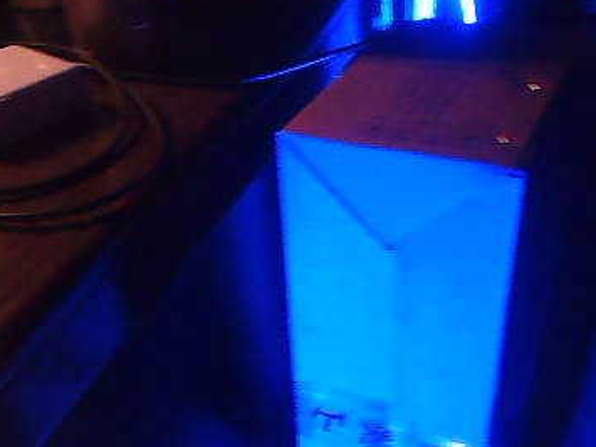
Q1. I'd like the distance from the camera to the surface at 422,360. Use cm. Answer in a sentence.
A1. Along the camera's viewing axis, the surface at 422,360 is 39.3 centimetres out.

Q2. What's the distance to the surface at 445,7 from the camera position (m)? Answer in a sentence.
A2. The z-distance from the camera to the surface at 445,7 is 0.725 metres.

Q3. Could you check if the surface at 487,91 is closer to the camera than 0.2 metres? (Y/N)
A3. N.

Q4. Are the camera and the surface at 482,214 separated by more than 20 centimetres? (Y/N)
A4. Y.

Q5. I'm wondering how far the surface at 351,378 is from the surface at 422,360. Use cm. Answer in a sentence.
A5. The 3D distance between the surface at 422,360 and the surface at 351,378 comes to 4.7 centimetres.

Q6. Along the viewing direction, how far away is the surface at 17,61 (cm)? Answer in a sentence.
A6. The camera sees the surface at 17,61 at a depth of 47.8 centimetres.

